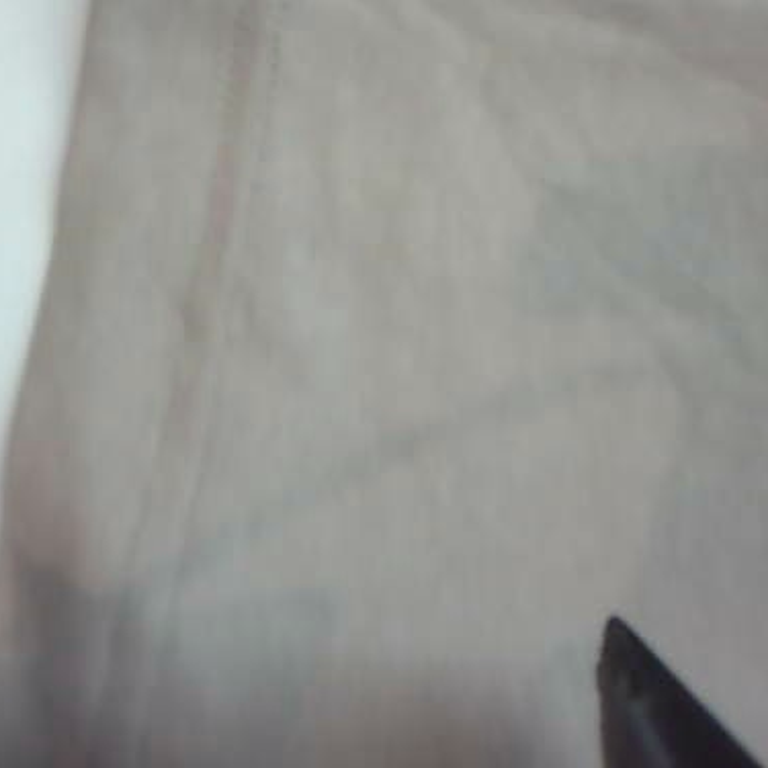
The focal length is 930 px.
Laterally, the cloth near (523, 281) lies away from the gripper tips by 32 mm to the right.
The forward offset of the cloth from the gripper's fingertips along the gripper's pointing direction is 58 mm.
